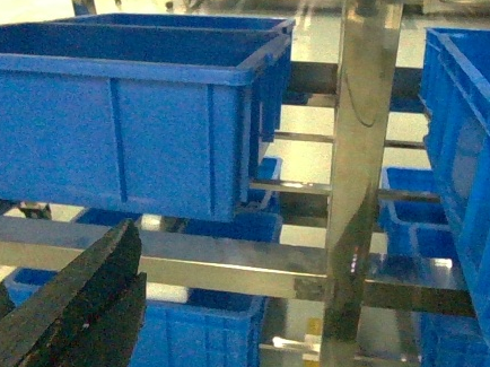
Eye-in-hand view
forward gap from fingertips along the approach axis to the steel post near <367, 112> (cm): 23.3
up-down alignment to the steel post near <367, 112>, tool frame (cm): 9.3 down
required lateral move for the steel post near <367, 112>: right
